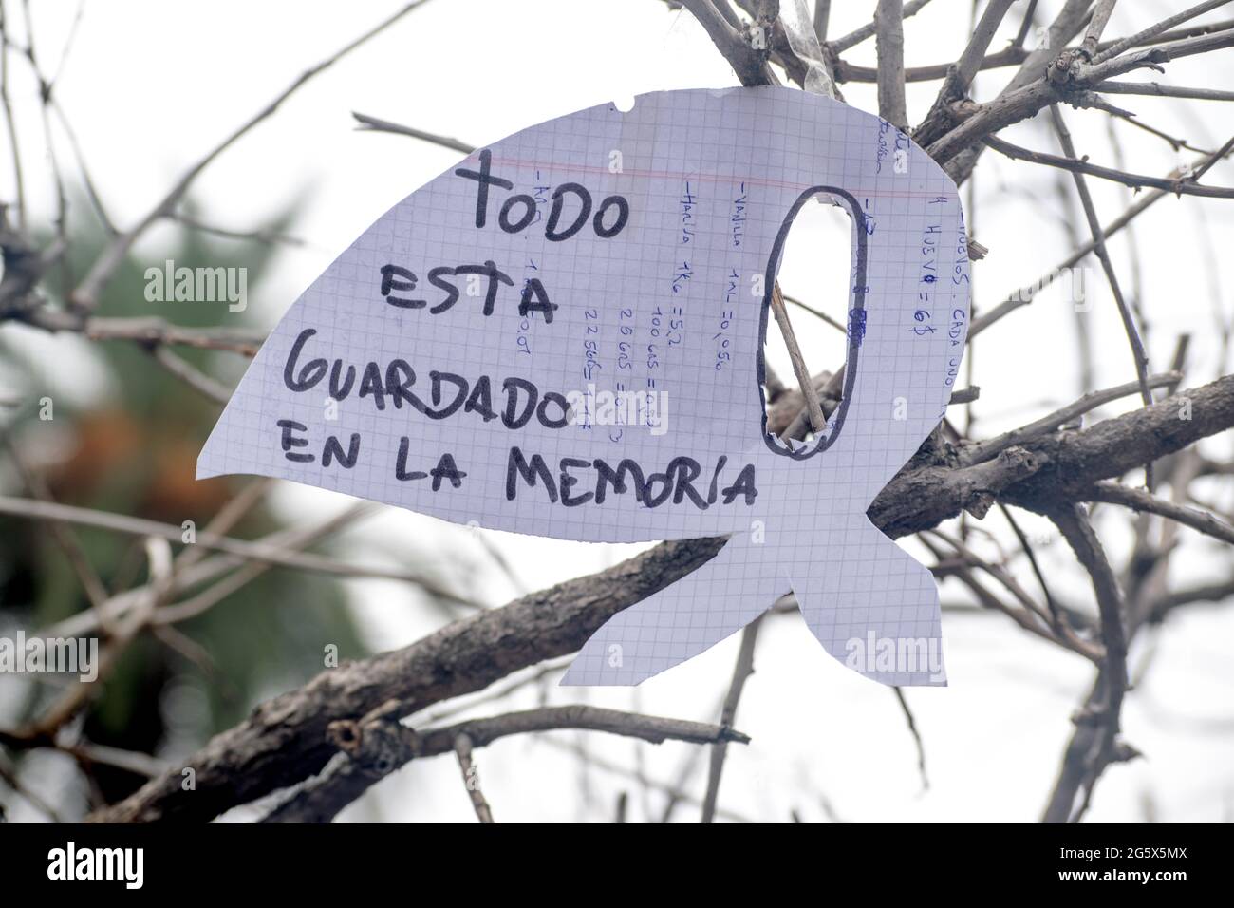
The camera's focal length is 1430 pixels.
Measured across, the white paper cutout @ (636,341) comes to 24.0 cm.
